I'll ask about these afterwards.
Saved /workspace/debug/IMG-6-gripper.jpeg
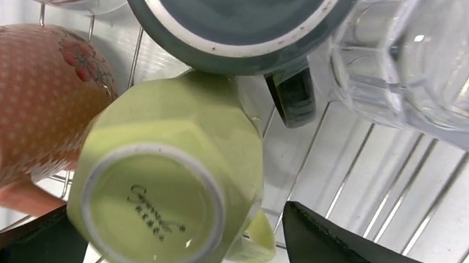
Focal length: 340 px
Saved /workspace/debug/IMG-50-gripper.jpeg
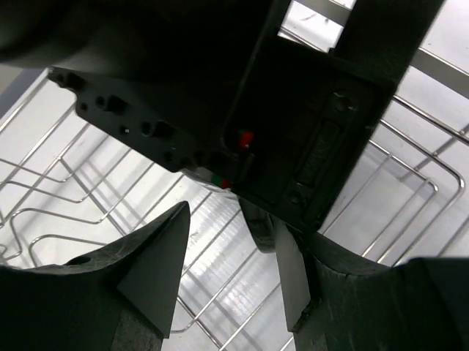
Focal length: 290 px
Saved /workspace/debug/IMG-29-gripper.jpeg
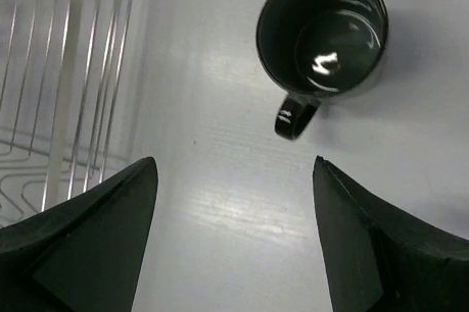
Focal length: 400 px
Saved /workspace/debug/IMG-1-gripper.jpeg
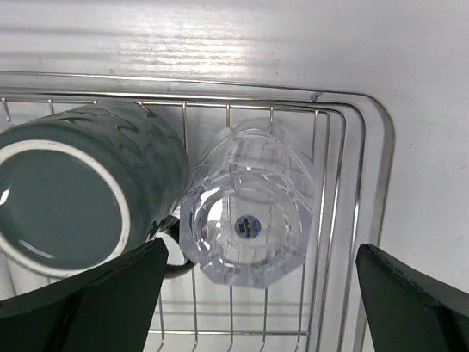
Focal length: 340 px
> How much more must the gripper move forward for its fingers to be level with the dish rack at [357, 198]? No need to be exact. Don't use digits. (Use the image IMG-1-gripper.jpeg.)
one hundred six millimetres
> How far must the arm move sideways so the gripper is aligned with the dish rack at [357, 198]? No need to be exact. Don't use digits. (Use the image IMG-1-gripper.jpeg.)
right seventy-four millimetres
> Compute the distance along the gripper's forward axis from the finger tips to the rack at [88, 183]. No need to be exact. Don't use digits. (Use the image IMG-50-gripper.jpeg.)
one hundred two millimetres
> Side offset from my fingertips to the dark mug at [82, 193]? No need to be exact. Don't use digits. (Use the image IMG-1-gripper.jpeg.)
left eighty-three millimetres
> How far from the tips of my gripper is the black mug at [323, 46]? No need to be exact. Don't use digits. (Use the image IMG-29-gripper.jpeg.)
two hundred thirty-one millimetres
